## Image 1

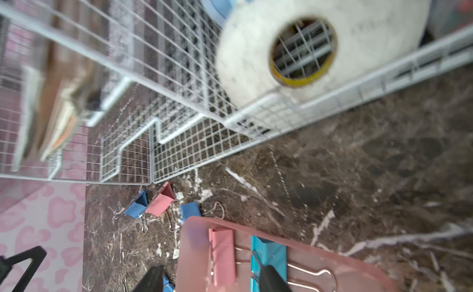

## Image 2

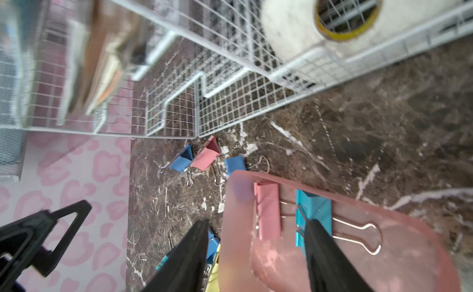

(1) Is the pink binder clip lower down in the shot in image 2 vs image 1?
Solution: no
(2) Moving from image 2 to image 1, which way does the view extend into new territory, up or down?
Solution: up
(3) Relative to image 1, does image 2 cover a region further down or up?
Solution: down
